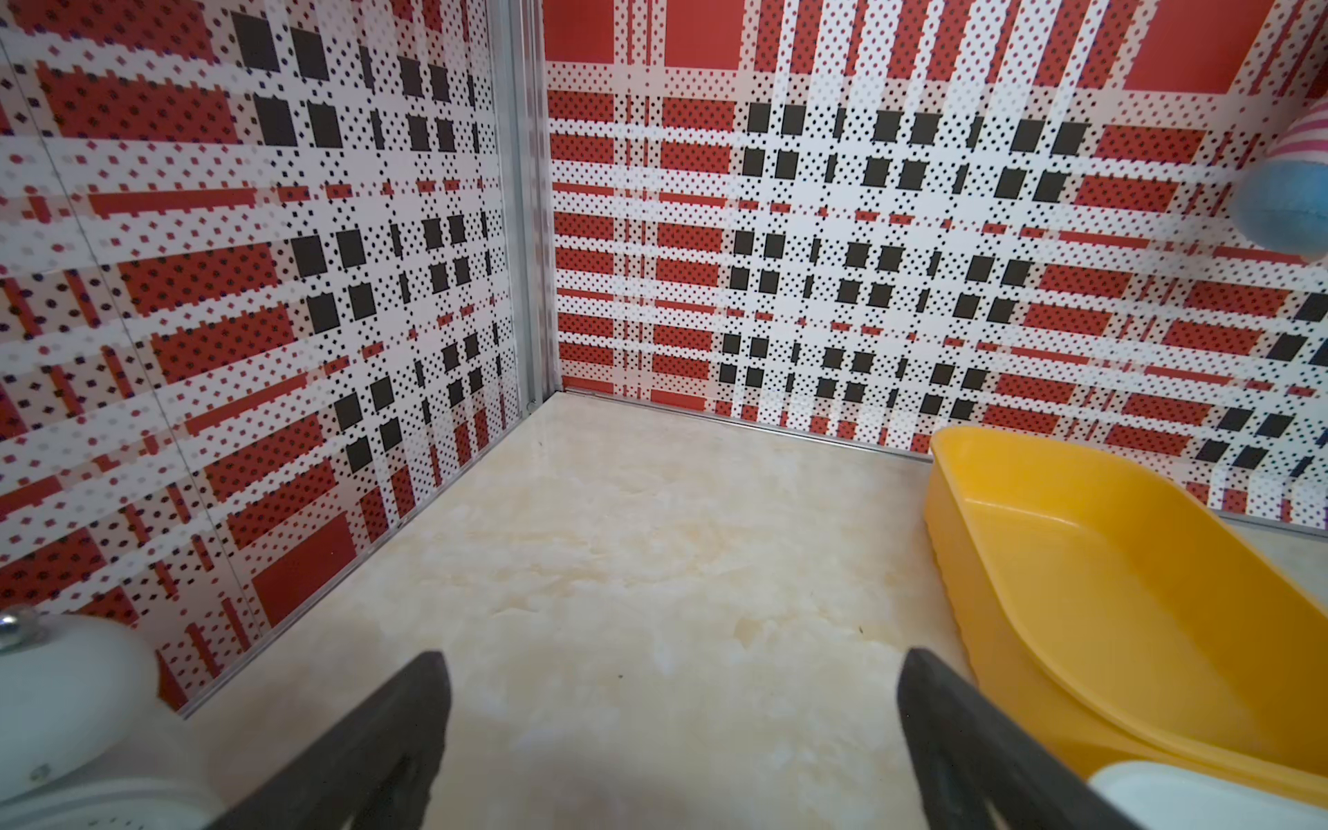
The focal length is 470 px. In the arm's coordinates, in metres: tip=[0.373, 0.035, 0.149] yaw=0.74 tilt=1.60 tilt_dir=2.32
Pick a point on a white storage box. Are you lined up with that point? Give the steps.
White storage box: at (1222, 797)
Spot straight below the gripper: below the picture
Gap right in the picture ≈ 0.191 m
Gap up in the picture ≈ 0.025 m
Picture right, in the arm's axes = (cos(yaw), sin(yaw)) = (cos(0.74), sin(0.74)) = (0.738, 0.674)
Picture up, in the arm's axes = (-sin(yaw), cos(yaw)) = (-0.674, 0.738)
Move = gap right × picture right + gap up × picture up = 0.191 × (0.738, 0.674) + 0.025 × (-0.674, 0.738) = (0.124, 0.147) m
Goal = tip + move = (0.373, 0.035) + (0.124, 0.147) = (0.497, 0.182) m
Distance to move = √(0.124² + 0.147²) = 0.192 m
Lined up (within 0.02 m)? 0.192 ≥ 0.02, so no
